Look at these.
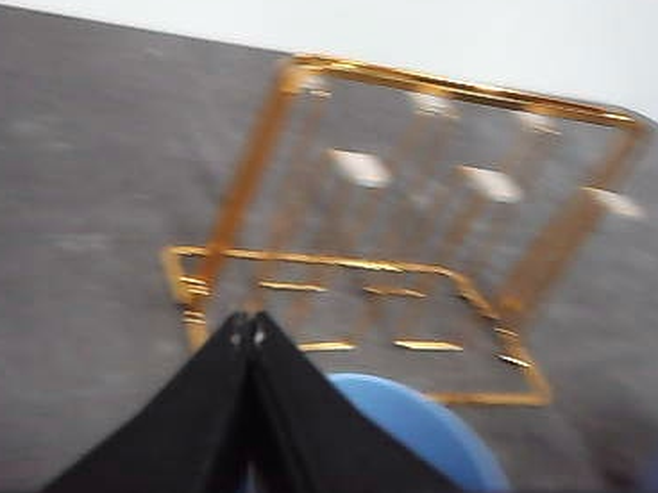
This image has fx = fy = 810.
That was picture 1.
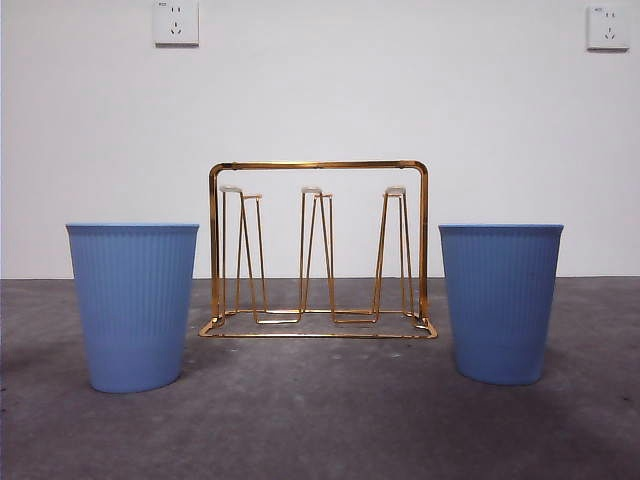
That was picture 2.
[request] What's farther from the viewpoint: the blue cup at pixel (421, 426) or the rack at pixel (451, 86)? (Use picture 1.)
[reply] the rack
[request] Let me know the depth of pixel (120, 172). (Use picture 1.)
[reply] 0.551 m
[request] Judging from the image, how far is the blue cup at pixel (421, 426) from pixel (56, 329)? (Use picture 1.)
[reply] 0.202 m
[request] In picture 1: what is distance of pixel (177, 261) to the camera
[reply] 0.496 m
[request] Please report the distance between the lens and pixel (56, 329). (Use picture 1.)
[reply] 0.412 m
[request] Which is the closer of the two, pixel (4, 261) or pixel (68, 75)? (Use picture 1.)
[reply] pixel (4, 261)
